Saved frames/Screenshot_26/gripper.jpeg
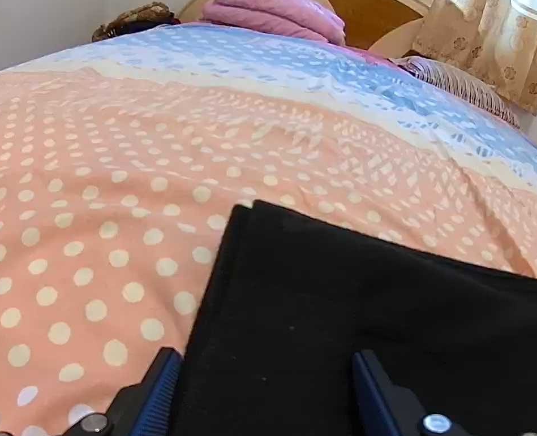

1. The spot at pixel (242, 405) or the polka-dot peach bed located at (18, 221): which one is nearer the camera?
The spot at pixel (242, 405).
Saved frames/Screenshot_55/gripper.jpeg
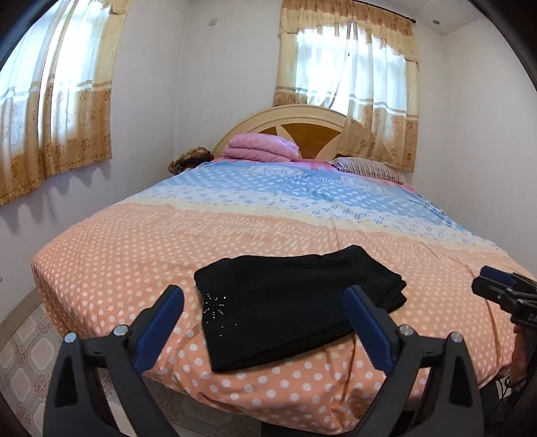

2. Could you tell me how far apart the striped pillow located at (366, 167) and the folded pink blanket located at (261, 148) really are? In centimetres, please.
85.9 cm.
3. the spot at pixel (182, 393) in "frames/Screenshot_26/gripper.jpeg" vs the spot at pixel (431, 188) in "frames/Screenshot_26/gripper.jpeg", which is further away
The spot at pixel (431, 188) in "frames/Screenshot_26/gripper.jpeg".
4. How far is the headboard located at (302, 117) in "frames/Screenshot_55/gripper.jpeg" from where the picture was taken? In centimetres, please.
167.8 cm.
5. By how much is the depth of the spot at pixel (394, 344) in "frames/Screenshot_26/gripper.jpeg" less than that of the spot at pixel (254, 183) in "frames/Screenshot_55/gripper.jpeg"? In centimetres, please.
76.1 cm.
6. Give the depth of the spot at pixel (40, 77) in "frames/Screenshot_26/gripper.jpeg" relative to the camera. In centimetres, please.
36.0 cm.
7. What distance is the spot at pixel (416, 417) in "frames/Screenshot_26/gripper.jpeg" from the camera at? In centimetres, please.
7.2 cm.
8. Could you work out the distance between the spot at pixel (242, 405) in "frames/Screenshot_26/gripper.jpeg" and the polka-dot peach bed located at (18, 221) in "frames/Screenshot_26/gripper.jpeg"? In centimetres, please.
14.4 cm.
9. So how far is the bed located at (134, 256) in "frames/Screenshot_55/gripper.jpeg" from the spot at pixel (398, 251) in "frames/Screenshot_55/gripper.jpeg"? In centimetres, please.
57.9 cm.
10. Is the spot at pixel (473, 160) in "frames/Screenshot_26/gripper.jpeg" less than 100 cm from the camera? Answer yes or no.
Yes.
